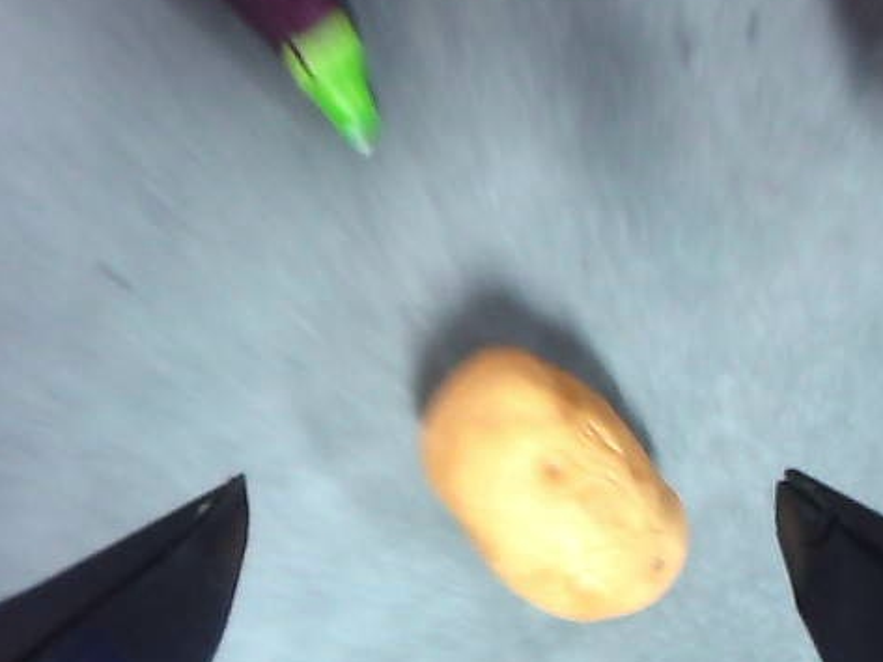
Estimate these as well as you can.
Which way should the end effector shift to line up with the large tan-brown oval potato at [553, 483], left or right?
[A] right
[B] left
A
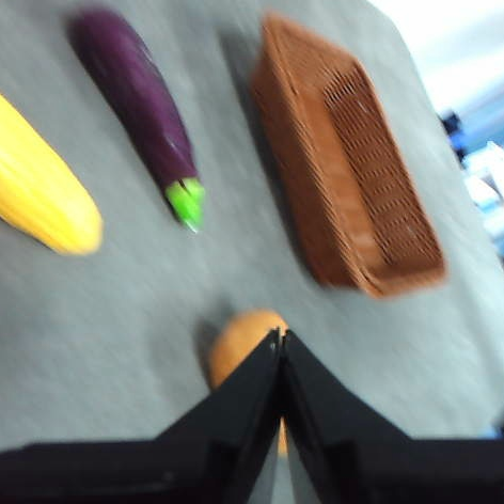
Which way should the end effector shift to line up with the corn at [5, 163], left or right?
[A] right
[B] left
B
